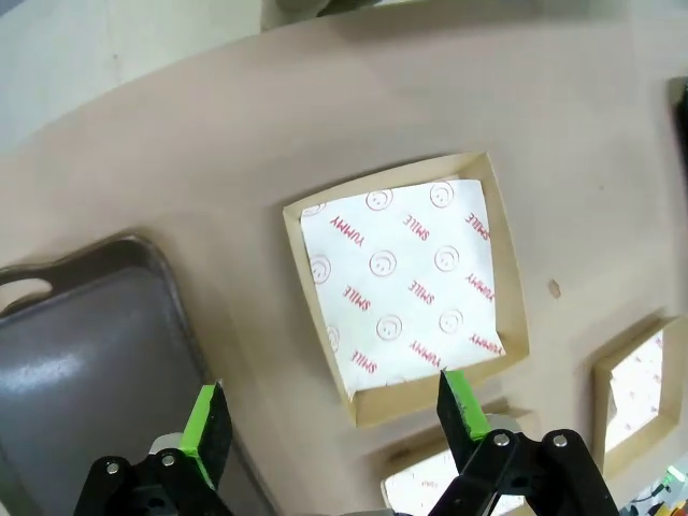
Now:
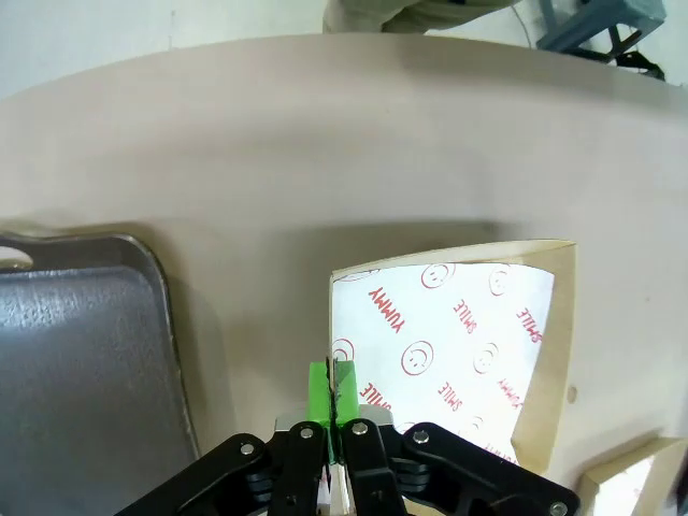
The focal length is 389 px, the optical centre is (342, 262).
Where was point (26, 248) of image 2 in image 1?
[43, 274]
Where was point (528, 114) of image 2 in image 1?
[442, 52]
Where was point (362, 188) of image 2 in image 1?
[314, 149]
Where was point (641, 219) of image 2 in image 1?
[575, 118]
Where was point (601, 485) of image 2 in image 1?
[612, 371]
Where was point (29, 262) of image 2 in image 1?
[48, 289]
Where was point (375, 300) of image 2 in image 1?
[336, 226]
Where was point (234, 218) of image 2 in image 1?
[214, 201]
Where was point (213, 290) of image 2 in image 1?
[210, 267]
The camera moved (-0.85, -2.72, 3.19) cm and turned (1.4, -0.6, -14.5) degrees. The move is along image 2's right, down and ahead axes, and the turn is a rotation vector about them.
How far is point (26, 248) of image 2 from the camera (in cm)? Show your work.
In image 1: (43, 274)
Lens distortion: too large to triangulate
Depth ≈ 16.7 cm
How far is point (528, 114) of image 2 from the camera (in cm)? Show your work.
In image 1: (442, 52)
Lens distortion: too large to triangulate
Depth ≈ 20.9 cm
